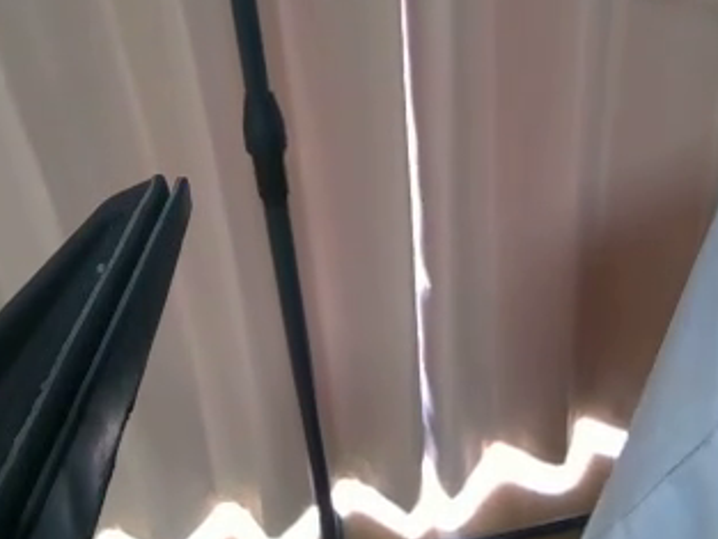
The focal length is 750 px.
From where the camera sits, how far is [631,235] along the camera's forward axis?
3.360ft

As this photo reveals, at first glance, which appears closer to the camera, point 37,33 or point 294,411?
point 37,33

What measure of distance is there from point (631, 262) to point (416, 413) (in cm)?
39.8

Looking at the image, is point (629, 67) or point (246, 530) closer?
point (629, 67)

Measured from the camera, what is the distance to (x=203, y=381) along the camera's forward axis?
1.082 m

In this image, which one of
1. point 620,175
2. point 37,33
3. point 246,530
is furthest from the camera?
point 246,530

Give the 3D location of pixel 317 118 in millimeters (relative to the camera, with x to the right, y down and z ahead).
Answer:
(-44, -171, 847)

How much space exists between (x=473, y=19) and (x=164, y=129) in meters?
0.352

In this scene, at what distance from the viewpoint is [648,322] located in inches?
45.17

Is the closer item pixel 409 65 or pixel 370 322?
pixel 409 65

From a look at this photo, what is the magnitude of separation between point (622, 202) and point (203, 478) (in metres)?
0.766

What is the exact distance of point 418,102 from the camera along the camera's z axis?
82.4 cm

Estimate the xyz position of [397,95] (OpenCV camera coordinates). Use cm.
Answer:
(4.4, -19.0, 81.3)

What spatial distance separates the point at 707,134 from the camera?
3.079 ft

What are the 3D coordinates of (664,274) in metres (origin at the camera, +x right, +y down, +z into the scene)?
(0.452, 0.007, 1.087)

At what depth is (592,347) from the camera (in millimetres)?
1161

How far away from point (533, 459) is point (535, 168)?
1.974 ft

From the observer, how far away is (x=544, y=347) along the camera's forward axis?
114.1 cm

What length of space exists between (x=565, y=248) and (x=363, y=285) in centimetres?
28.2

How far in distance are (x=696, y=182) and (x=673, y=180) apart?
38 millimetres

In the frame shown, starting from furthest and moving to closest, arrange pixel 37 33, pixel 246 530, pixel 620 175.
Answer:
pixel 246 530, pixel 620 175, pixel 37 33

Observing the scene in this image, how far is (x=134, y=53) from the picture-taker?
0.767m

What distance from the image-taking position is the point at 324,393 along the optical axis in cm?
113.6
